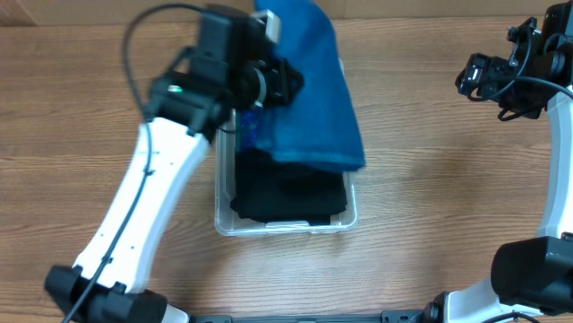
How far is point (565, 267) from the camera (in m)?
0.406
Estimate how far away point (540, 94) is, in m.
0.558
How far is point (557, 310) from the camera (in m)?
0.468
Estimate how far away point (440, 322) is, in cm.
68.6
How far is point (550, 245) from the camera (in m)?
0.405
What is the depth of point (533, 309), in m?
0.499
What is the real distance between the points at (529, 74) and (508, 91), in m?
0.047
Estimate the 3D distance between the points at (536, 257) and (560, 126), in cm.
15.8
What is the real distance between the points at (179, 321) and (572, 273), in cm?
54.1
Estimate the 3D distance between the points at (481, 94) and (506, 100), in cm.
4.1
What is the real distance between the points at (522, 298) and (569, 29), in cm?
33.9
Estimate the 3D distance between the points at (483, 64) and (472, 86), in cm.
3.8
